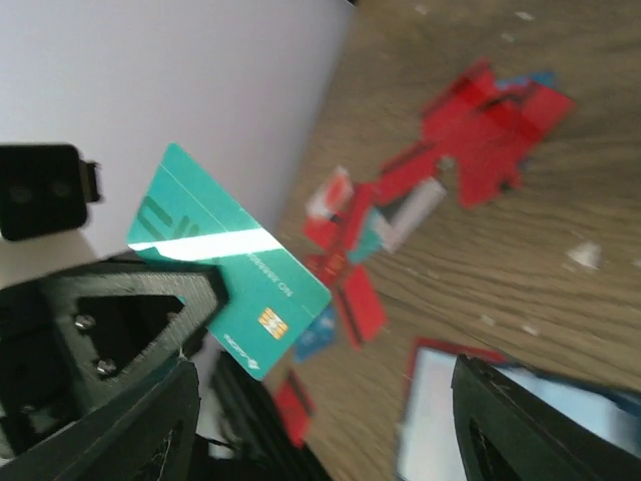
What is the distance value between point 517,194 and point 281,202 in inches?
19.65

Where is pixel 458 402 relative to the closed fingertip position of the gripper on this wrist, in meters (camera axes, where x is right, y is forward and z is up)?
(0.032, -0.001, -0.005)

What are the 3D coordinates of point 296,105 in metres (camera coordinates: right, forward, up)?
(-0.040, 0.728, 0.251)

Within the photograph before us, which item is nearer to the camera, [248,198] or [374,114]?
[374,114]

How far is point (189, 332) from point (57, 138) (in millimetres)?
566

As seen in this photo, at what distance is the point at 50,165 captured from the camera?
180 mm

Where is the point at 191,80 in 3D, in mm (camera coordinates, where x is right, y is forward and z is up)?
(-210, 643, 264)

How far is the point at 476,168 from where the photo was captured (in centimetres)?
34.0

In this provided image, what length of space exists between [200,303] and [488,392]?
0.363ft

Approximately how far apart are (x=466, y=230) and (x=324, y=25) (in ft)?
1.878

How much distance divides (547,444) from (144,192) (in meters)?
0.670

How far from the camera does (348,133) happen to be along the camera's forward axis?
22.10 inches

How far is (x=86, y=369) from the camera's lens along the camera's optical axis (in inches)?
6.50

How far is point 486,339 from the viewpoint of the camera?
0.284 metres

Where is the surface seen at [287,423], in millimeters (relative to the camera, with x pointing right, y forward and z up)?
(-37, 468, -220)

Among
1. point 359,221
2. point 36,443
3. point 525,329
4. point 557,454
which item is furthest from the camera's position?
point 359,221

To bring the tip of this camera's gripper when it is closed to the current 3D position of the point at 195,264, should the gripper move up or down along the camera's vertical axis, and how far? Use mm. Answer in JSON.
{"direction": "up", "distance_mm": 25}

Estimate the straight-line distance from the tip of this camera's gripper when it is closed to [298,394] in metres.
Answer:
0.401

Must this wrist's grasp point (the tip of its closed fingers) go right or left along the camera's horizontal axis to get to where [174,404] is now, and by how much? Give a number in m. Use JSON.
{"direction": "left", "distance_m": 0.032}

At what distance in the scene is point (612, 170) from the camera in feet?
0.807

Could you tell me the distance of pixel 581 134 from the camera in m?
0.270

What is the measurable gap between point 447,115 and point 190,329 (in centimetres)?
33.9

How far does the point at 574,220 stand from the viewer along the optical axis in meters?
0.256

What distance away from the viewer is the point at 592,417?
0.673 feet

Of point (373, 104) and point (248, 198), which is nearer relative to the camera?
point (373, 104)

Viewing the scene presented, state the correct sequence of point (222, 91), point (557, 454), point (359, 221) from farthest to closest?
point (222, 91) → point (359, 221) → point (557, 454)
